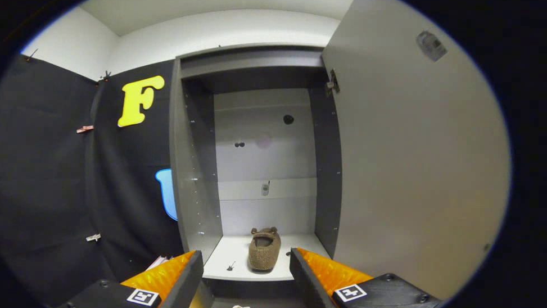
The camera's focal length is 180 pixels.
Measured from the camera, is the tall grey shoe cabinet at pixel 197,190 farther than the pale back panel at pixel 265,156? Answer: No
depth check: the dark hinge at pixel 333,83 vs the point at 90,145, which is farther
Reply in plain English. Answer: Depth comparison of the dark hinge at pixel 333,83 and the point at 90,145: the farther is the point at 90,145.
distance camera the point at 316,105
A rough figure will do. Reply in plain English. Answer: From the viewpoint of this photo, the point at 316,105 is 56 cm away.
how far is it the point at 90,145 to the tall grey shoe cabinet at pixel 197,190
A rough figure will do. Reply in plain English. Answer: distance from the point at 90,145 to the tall grey shoe cabinet at pixel 197,190 is roughly 73 cm
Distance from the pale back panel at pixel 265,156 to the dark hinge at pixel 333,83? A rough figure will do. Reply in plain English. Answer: Measured point to point, the dark hinge at pixel 333,83 and the pale back panel at pixel 265,156 are 36 cm apart.
